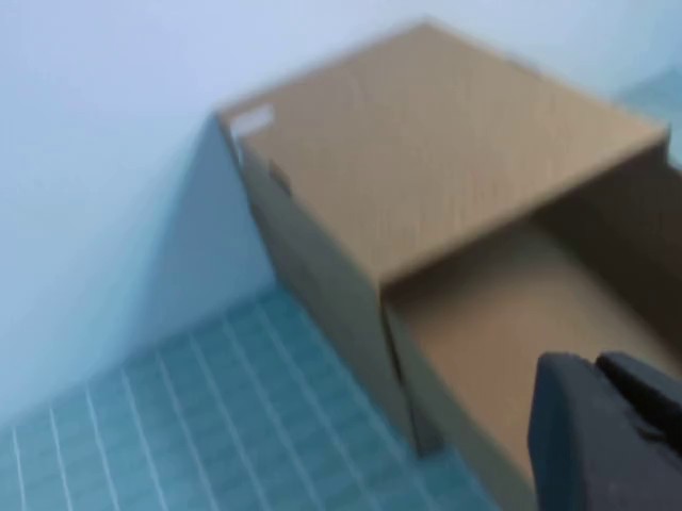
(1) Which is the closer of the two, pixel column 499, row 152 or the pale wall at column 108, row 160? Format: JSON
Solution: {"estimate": "pixel column 499, row 152"}
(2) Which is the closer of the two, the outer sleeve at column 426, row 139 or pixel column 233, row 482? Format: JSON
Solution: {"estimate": "outer sleeve at column 426, row 139"}
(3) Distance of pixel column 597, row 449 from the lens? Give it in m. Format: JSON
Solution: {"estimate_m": 0.082}
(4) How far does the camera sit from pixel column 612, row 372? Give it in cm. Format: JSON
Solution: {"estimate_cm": 10.5}
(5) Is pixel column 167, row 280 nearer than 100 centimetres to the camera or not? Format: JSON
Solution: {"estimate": true}
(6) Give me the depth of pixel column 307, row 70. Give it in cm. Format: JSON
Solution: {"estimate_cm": 70.1}
